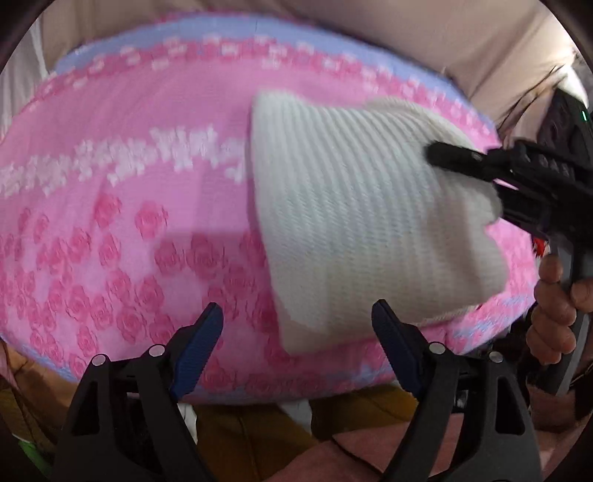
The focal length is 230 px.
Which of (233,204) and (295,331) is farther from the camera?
(233,204)

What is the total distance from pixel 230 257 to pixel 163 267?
0.064 m

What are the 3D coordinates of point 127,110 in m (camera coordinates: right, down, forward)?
(-0.229, -0.179, 0.207)

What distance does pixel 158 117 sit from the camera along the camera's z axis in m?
0.218

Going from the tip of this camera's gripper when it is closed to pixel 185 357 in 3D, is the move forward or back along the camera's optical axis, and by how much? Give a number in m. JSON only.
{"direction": "back", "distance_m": 0.062}

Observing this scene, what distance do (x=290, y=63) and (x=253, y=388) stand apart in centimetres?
47.4

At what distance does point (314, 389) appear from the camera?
0.179 metres

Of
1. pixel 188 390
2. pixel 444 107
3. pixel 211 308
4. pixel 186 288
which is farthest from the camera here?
pixel 444 107

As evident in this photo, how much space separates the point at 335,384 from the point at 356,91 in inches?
17.38

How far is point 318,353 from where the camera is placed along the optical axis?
191mm

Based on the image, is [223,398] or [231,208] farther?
[231,208]

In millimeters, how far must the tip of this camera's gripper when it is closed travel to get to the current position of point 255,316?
73

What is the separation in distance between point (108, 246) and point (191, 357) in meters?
0.172

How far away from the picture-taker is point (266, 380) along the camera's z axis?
171mm

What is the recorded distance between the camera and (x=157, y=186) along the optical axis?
0.645 ft

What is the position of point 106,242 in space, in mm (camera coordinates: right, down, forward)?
(-184, 1, 165)

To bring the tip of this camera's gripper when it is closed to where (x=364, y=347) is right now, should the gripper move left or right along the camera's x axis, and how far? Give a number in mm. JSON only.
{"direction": "right", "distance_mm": 70}

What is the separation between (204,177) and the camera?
21.4 centimetres

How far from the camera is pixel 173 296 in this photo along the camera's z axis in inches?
6.79

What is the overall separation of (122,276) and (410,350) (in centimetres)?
22.2

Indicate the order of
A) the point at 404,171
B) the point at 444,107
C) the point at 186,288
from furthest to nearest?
1. the point at 444,107
2. the point at 186,288
3. the point at 404,171

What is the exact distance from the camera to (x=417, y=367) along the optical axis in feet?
0.207

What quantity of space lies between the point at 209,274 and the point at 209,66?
13.01 inches

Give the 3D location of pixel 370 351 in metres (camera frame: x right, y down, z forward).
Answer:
(0.077, 0.112, 0.203)

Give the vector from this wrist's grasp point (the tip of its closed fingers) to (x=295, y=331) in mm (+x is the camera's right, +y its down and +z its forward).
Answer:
(0, 42, 52)

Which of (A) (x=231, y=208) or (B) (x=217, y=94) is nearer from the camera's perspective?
(A) (x=231, y=208)

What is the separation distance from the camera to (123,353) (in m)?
0.141
